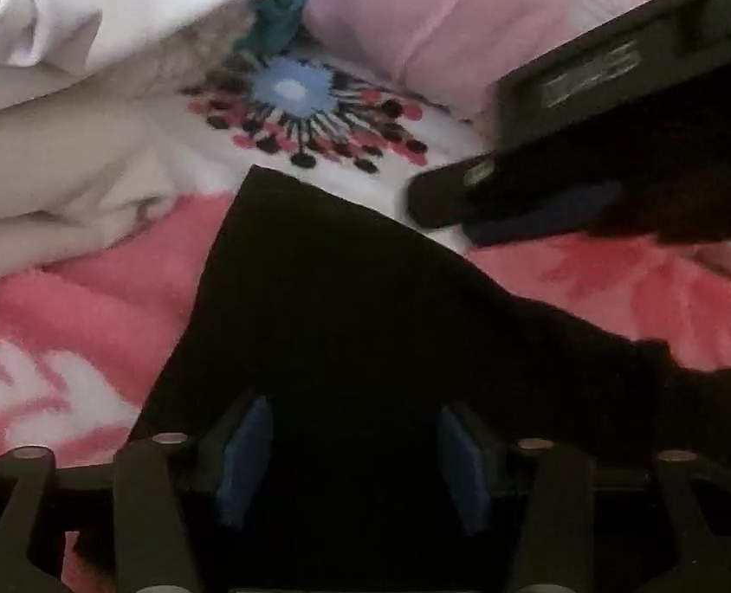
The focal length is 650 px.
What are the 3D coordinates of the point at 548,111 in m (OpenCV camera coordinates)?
(0.029, -0.029, 0.096)

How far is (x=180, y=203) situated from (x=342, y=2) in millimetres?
129

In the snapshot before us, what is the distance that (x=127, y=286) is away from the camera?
175mm

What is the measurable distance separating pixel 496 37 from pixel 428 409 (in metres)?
0.161

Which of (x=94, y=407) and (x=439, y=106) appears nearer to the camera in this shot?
(x=94, y=407)

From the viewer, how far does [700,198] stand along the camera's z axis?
0.104 metres

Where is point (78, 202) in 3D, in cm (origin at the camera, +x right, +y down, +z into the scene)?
(-8.1, -2.6, 17.0)

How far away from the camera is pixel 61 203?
0.165m

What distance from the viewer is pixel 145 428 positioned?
0.141 meters

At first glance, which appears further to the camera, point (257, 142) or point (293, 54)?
point (293, 54)

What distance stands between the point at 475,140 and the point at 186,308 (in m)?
0.197

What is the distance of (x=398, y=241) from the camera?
226mm

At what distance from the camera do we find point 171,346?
6.50 inches

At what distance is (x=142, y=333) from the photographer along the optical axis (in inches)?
6.46

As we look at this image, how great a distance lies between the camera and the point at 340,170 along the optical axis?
0.269 meters

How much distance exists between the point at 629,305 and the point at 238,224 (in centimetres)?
17.8

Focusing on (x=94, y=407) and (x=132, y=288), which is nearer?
(x=94, y=407)

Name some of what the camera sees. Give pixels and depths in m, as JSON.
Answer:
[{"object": "black garment", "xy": [371, 317], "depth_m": 0.196}]
